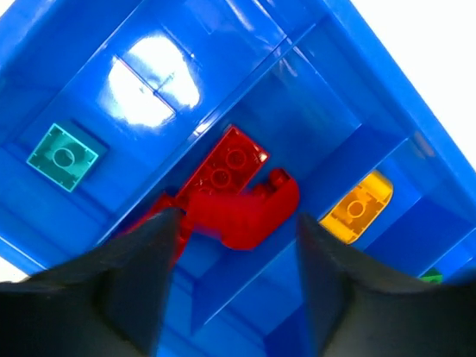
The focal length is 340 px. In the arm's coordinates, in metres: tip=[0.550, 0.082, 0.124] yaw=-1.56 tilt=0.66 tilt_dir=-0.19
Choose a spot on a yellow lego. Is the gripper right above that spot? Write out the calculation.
Yellow lego: pixel (349, 218)
Where the gripper would land: (222, 179)
Offset right in the picture ≈ 0.091 m
Offset up in the picture ≈ -0.031 m
Picture right, in the arm's axes = (cos(yaw), sin(yaw)) = (cos(-1.56), sin(-1.56)) = (0.011, -1.000)
Picture up, in the arm's axes = (-sin(yaw), cos(yaw)) = (1.000, 0.011)
Move = offset right × picture right + offset up × picture up = 0.091 × (0.011, -1.000) + (-0.031) × (1.000, 0.011) = (-0.030, -0.091) m
Target = tip + move = (0.550, 0.082) + (-0.030, -0.091) = (0.520, -0.009) m
Length of the move = √((-0.030)² + (-0.091)²) = 0.096 m
Lined up (within 0.02 m)? 0.096 ≥ 0.02, so no
